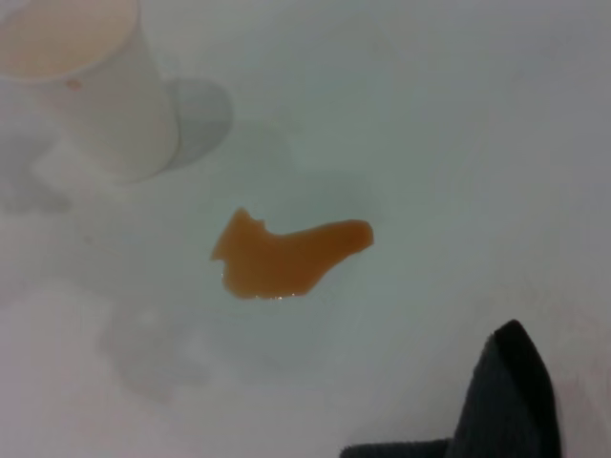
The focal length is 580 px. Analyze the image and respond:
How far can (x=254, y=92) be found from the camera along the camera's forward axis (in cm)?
34.5

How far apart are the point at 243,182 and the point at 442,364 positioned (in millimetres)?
140

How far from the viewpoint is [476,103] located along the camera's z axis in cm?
30.8

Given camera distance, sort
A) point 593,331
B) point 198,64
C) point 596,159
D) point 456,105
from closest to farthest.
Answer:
point 593,331 → point 596,159 → point 456,105 → point 198,64

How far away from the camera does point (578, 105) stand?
294 millimetres

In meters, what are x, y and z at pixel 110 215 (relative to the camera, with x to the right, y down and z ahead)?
(-0.108, -0.008, 0.311)

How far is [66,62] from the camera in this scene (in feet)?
0.963

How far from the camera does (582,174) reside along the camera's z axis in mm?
271

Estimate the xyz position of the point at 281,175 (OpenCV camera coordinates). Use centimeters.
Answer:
(-1.6, -2.9, 30.5)

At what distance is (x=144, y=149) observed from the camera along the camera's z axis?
0.997 ft

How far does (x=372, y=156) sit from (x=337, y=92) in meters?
0.054

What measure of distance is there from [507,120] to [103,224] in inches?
8.55

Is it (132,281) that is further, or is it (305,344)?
(132,281)

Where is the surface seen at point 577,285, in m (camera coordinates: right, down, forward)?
(0.109, 0.023, 0.241)

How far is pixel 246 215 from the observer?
0.966 ft

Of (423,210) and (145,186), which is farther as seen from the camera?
(145,186)

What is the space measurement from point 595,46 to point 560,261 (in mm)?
140

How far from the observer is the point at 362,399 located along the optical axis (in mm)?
231

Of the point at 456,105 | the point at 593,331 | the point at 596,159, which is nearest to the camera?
the point at 593,331

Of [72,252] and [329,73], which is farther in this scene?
[329,73]

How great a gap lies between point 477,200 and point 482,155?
0.094 feet

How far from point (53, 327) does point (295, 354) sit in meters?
0.120

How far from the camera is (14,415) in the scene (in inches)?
10.07
